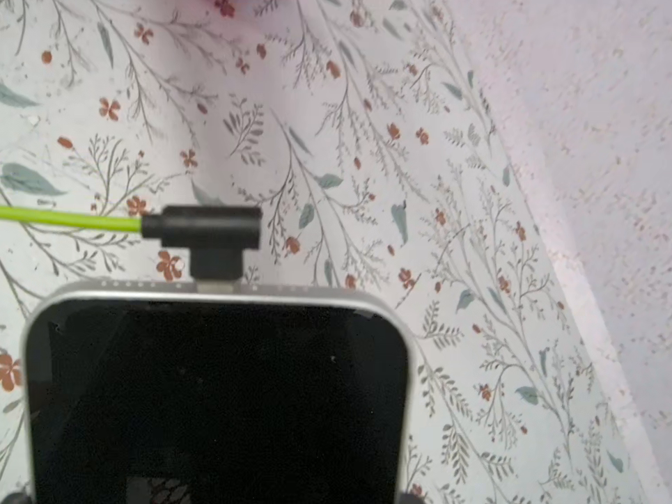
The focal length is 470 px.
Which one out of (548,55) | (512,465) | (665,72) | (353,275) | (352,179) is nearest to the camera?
(353,275)

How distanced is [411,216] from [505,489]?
8.26 inches

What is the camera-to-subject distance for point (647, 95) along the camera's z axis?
0.539 meters

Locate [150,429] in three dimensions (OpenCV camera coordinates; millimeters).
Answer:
(-37, 33, 87)

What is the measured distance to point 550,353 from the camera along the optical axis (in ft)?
1.674

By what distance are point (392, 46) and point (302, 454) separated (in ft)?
1.499

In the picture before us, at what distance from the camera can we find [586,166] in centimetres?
57.9

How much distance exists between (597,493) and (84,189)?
0.502m

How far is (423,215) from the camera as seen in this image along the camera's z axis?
0.437 m

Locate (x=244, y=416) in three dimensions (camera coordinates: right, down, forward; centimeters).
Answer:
(-1.9, 3.1, 9.2)

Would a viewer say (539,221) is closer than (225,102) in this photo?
No

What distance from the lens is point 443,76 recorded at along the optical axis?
1.759 feet

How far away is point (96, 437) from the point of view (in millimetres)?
83

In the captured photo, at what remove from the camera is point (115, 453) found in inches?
3.35

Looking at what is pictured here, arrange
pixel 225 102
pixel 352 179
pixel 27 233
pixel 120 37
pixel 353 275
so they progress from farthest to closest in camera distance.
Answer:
pixel 352 179, pixel 353 275, pixel 225 102, pixel 120 37, pixel 27 233

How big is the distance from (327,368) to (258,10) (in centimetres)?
34.5

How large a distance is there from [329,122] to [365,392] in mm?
317

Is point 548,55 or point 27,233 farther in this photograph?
point 548,55

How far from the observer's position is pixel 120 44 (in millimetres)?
270

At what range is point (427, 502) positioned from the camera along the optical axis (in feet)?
1.119

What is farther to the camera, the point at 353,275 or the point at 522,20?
the point at 522,20

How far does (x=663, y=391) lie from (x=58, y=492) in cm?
62.0

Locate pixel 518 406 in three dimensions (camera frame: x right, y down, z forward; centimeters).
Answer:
(14.5, 12.3, 44.8)
